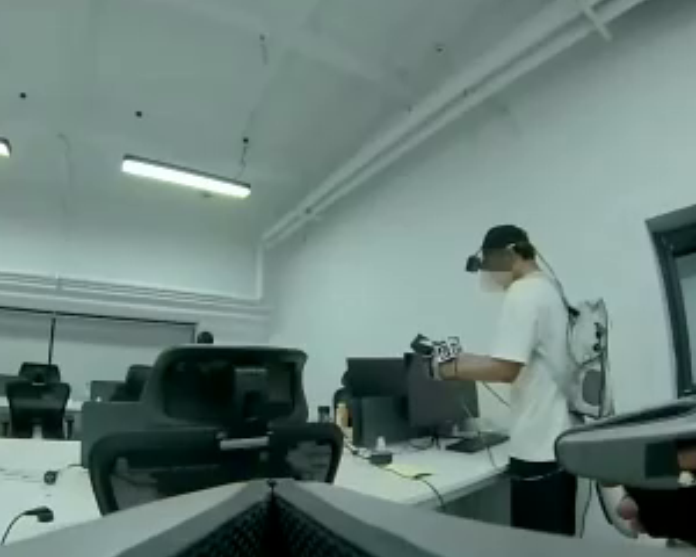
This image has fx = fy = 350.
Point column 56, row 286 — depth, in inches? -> 114.4 in.
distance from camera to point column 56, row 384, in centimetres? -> 206.5 cm.
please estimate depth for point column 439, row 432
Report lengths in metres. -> 1.862 m.
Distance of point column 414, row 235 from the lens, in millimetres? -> 2994 mm.
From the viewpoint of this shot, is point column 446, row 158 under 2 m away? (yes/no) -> No.
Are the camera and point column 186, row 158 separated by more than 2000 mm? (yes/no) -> Yes.
